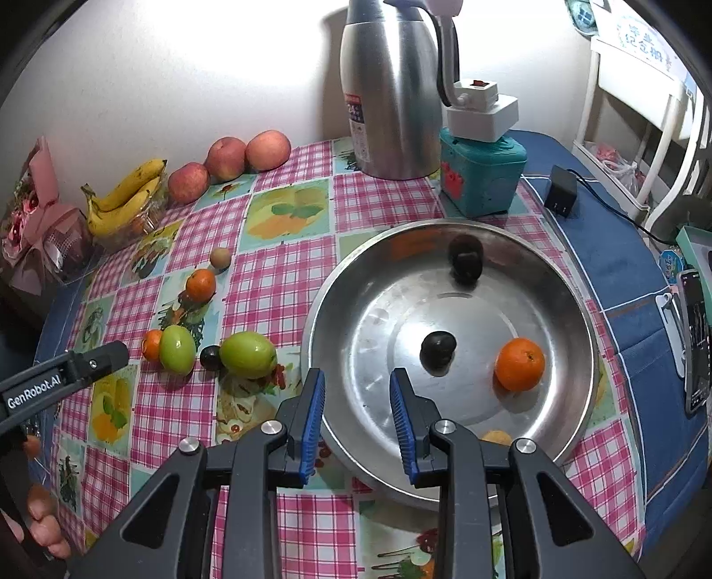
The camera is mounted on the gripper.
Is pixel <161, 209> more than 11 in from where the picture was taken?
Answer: yep
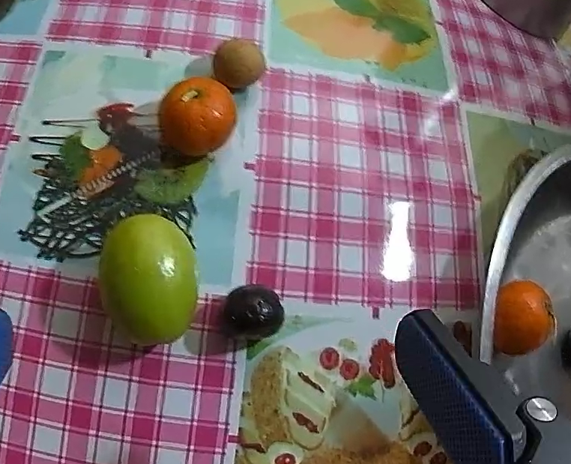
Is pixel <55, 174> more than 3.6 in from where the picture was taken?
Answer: yep
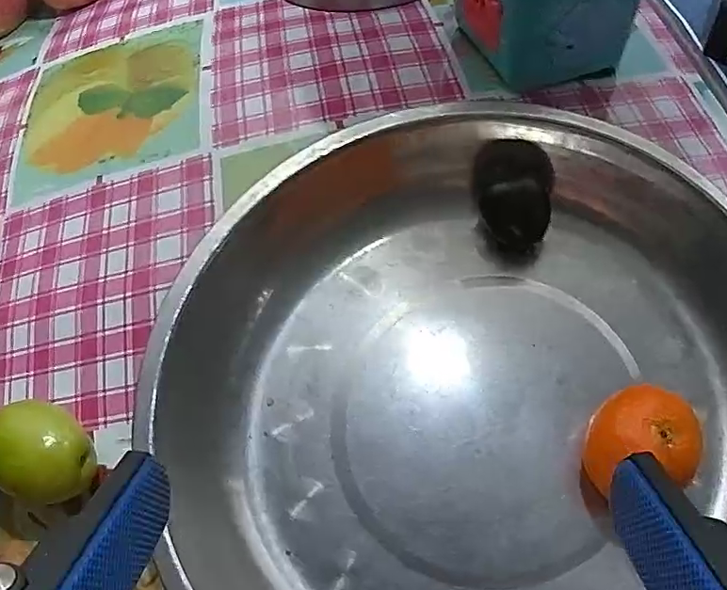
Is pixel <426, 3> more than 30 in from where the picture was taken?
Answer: nope
